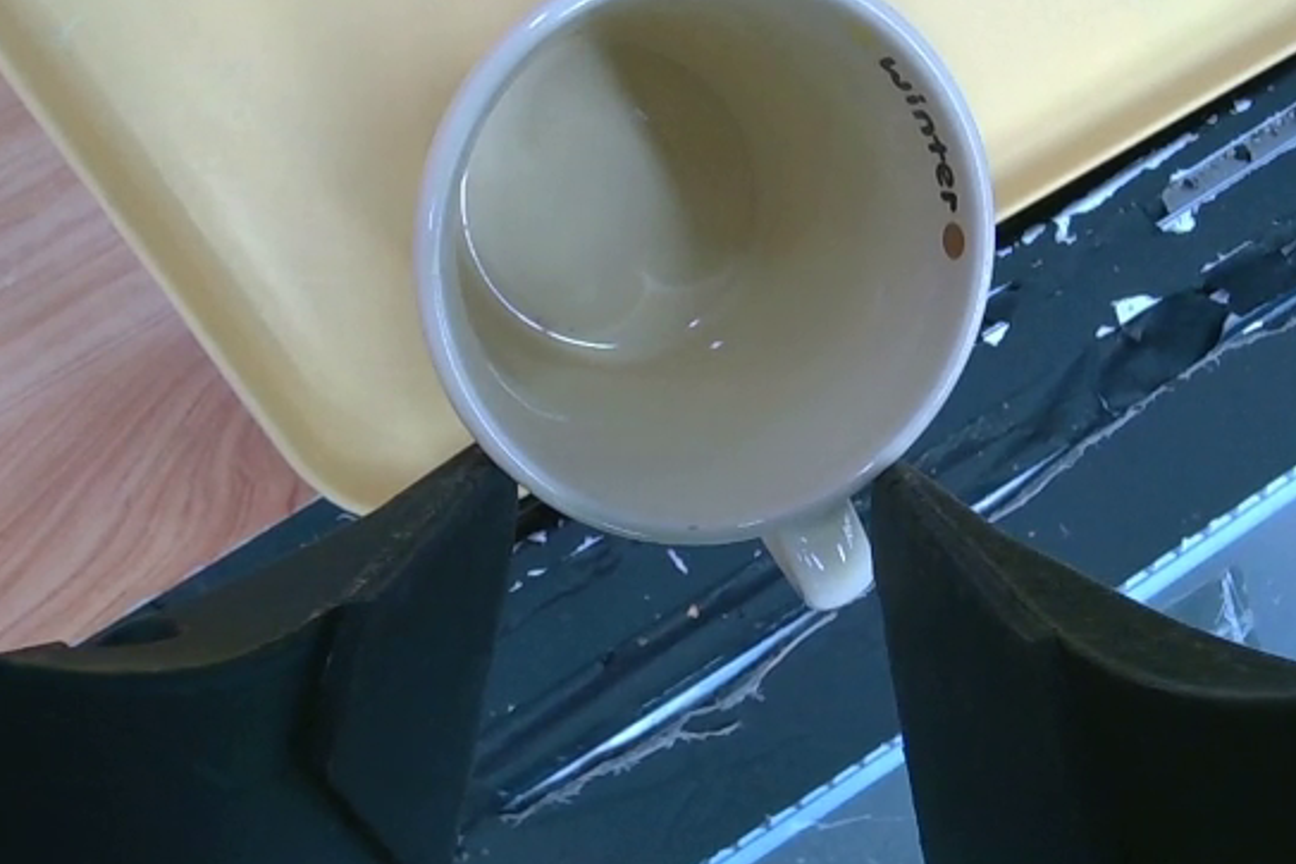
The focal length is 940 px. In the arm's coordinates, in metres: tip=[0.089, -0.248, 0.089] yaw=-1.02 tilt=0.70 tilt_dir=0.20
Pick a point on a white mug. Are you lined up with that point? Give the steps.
White mug: at (705, 230)
Spot straight below the gripper: (690, 475)
Gap right in the image ~ 0.021 m
Gap up in the image ~ 0.033 m
Image right, in the arm's axes = (cos(yaw), sin(yaw)) = (cos(-1.02), sin(-1.02)) = (0.523, -0.852)
Image up, in the arm's axes = (-sin(yaw), cos(yaw)) = (0.852, 0.523)
Move = gap right * image right + gap up * image up = 0.021 * (0.523, -0.852) + 0.033 * (0.852, 0.523) = (0.039, -0.001) m
Target = tip + move = (0.089, -0.248) + (0.039, -0.001) = (0.128, -0.249) m
Distance to move = sqrt(0.039**2 + (-0.001)**2) = 0.039 m
Lined up (within 0.02 m)? 0.039 >= 0.02, so no
